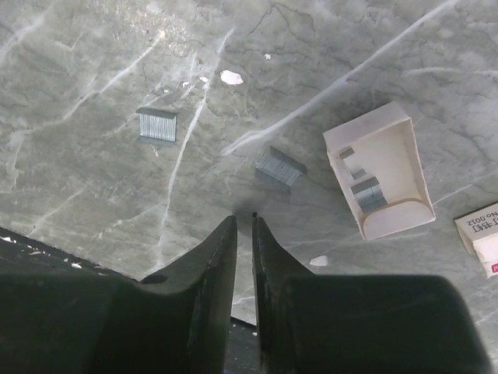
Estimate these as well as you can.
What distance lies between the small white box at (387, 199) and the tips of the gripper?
6.8 cm from the fingertips.
